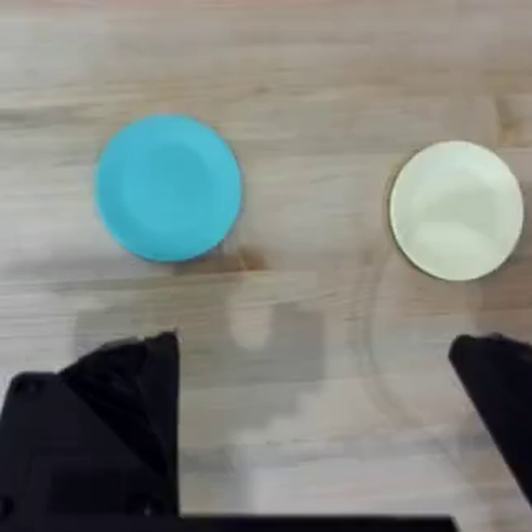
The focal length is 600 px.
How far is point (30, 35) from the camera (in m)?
0.47
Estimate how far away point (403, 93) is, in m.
0.50
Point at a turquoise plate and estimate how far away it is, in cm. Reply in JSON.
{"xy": [169, 188], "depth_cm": 47.4}
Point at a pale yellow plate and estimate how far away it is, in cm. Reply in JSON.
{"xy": [456, 209], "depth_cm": 50.0}
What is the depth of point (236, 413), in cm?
48.1
